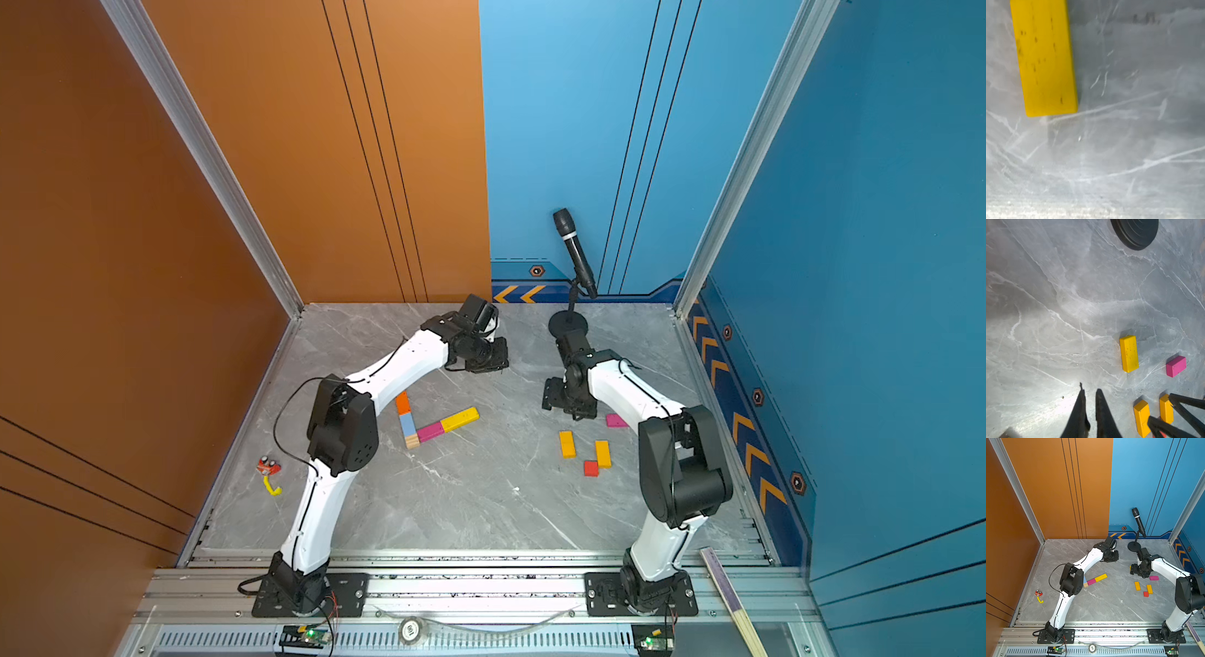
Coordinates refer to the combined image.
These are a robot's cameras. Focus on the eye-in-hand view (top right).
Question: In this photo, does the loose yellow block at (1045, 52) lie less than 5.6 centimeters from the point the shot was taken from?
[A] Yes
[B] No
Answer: B

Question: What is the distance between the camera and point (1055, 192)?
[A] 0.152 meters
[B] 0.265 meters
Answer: A

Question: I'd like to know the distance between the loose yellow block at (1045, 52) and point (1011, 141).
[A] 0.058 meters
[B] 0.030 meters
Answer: A

